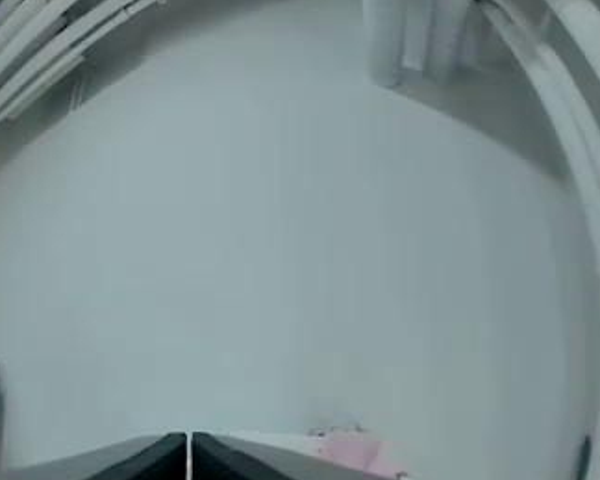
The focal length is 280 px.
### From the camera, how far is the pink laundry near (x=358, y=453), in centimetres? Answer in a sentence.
The distance from the camera to the pink laundry near (x=358, y=453) is 47.3 cm.

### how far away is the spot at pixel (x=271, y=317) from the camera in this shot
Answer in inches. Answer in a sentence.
The depth of the spot at pixel (x=271, y=317) is 32.9 in.

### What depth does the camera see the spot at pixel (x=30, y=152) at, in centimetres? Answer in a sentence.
The spot at pixel (x=30, y=152) has a depth from the camera of 134.1 cm.

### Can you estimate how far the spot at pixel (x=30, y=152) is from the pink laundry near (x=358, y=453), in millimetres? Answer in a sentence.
As the crow flies, the pink laundry near (x=358, y=453) to the spot at pixel (x=30, y=152) is 2392 mm.

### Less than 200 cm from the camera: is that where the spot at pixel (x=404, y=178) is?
Yes.

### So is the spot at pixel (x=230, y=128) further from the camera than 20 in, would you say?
Yes.

